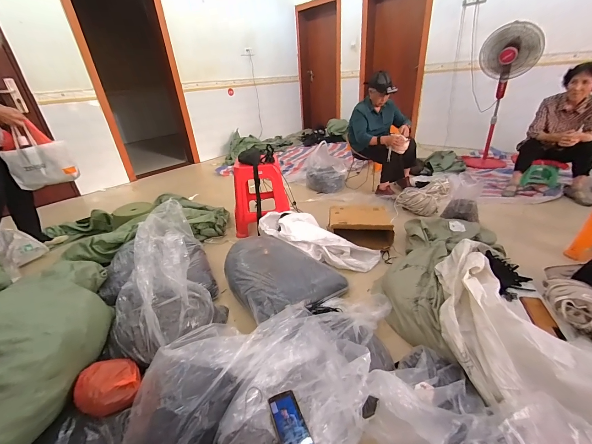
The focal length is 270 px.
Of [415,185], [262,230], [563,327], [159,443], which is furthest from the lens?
[415,185]

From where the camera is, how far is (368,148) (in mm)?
2374

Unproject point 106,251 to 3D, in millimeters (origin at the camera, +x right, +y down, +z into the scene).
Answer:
(-1006, 154, 1419)

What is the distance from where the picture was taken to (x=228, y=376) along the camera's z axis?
2.728 ft

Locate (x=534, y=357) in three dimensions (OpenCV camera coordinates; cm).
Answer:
(71.7, 40.8, 80.5)

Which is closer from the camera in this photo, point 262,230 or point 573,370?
point 573,370

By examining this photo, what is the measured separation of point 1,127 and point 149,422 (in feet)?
6.860

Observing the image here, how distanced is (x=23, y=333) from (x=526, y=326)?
1580 mm

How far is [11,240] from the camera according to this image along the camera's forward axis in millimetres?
1737

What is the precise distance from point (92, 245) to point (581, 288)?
2.122 m

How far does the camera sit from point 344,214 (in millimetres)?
1807

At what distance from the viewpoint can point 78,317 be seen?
992mm

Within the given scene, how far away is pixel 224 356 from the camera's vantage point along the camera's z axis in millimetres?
888

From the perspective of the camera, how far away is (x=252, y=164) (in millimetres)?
1789

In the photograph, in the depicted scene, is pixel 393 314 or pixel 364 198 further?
pixel 364 198

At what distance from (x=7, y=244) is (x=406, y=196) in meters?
2.758

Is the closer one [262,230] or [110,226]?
[262,230]

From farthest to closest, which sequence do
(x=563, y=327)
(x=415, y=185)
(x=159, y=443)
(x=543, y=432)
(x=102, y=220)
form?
1. (x=415, y=185)
2. (x=102, y=220)
3. (x=563, y=327)
4. (x=159, y=443)
5. (x=543, y=432)

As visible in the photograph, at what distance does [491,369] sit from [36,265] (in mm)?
2430

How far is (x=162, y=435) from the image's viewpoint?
0.705 m

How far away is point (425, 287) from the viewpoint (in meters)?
1.099

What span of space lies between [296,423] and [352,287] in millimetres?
744

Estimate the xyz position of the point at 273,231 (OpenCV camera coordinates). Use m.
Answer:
(-0.128, 0.056, 1.529)
